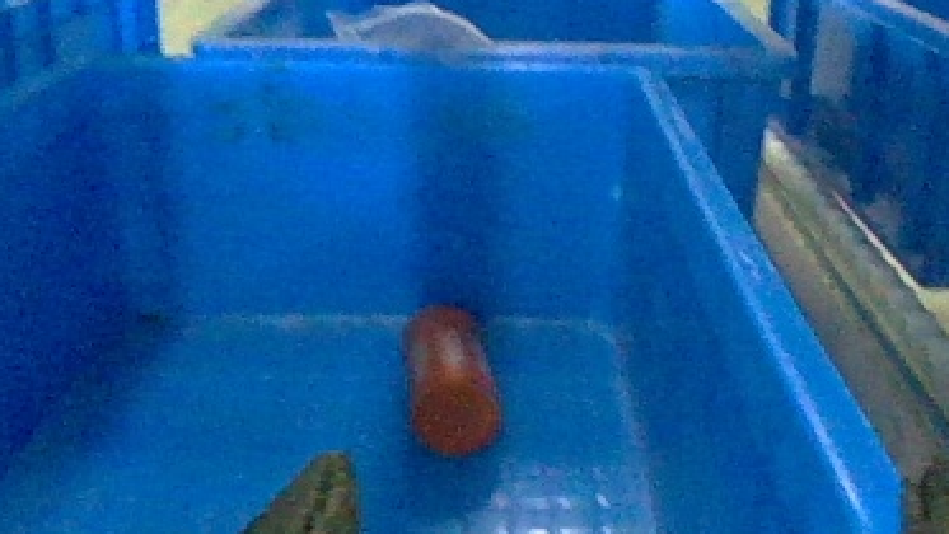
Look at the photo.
### What's the camera depth reading for the orange cap (cm)? No need to be exact. Say it as you would aloud.
Forty-nine centimetres.

### How wide does the orange cap measure (cm)? No need to be exact. Say it as you would aloud.
Four centimetres.

